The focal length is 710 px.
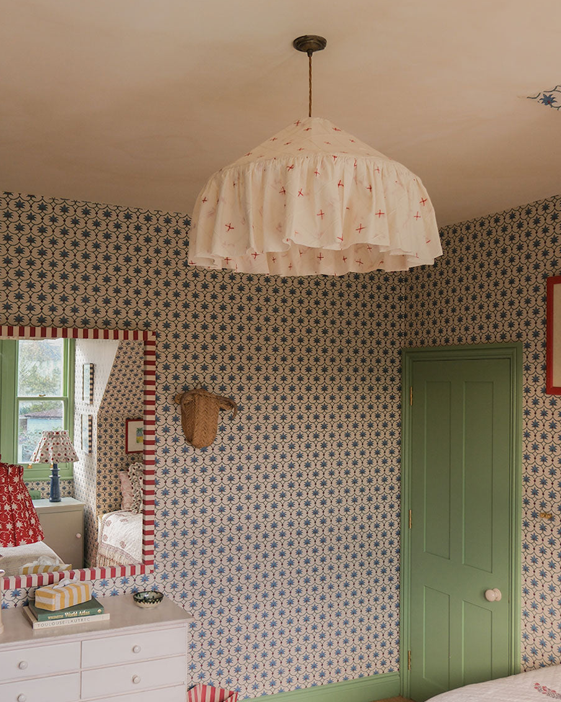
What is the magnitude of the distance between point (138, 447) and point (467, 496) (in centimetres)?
177

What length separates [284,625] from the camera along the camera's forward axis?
3948mm

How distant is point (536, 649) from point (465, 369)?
1415 mm

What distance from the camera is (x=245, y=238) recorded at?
1564mm

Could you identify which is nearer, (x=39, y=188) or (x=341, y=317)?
(x=39, y=188)

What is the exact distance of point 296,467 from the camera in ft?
13.1

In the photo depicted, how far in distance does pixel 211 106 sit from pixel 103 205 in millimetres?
1432

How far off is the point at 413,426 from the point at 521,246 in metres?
1.28

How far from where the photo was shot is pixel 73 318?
11.3 feet

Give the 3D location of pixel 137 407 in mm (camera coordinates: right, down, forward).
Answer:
(-712, 280, 3516)

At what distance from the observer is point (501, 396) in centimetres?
365

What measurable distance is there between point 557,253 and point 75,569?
107 inches

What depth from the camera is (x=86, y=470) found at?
3.39 meters

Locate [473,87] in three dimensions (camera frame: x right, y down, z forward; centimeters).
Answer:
(58, -78, 212)

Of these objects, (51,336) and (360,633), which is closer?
(51,336)

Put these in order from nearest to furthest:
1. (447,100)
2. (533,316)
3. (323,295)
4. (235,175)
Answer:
(235,175)
(447,100)
(533,316)
(323,295)

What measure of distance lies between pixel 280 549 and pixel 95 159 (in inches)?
90.5

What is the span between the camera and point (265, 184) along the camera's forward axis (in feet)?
5.04

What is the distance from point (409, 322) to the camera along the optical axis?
435cm

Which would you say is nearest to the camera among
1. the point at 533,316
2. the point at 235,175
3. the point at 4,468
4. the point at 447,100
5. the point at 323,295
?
the point at 235,175

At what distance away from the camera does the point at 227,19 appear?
1.72m

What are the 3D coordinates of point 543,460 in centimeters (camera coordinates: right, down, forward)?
(124, 52, 339)

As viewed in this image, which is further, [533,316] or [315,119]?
[533,316]
